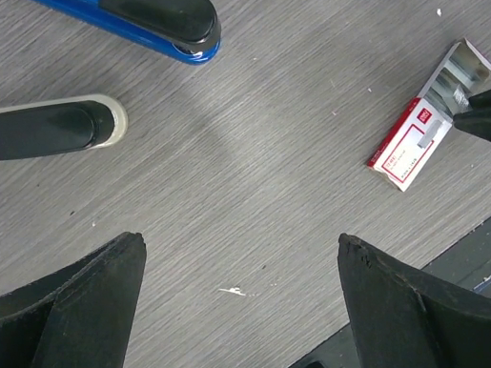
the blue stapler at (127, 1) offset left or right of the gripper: 6.0 centimeters left.
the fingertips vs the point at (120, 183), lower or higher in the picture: Lower.
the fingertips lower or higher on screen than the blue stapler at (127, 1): Lower.
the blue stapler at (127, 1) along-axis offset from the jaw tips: 12.5 centimeters.
